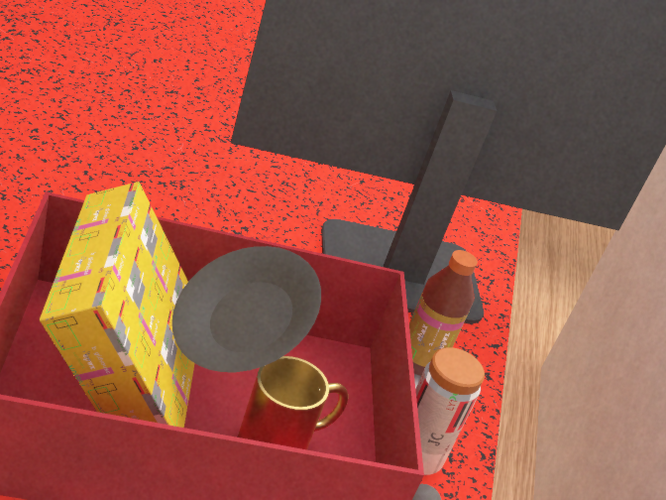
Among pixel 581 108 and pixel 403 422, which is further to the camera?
pixel 581 108

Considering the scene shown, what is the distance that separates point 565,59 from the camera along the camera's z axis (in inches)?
44.38

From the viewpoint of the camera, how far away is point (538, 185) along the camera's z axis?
123.1cm

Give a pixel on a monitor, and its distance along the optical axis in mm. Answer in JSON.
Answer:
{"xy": [476, 106], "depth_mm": 1131}

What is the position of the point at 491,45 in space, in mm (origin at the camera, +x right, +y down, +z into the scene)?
(183, -238, 1114)

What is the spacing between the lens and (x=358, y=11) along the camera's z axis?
3.560 ft

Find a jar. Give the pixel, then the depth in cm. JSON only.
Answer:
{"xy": [445, 403], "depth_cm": 95.6}

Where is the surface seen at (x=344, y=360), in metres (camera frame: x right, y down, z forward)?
(0.013, 0.129, 1.132)

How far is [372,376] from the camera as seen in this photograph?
1.12 metres

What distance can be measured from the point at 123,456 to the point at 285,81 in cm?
49.2

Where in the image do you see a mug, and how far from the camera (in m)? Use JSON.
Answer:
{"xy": [293, 391], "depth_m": 0.991}

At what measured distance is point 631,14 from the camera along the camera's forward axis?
1.10m

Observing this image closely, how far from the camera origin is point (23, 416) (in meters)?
0.81

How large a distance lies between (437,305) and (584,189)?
0.945 ft

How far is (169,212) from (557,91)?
1.704ft

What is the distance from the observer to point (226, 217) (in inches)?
51.32

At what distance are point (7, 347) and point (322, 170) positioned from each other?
61.7cm

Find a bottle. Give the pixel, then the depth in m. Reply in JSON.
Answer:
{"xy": [442, 309], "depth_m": 1.094}

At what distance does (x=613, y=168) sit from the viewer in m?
1.22

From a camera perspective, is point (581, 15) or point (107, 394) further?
point (581, 15)
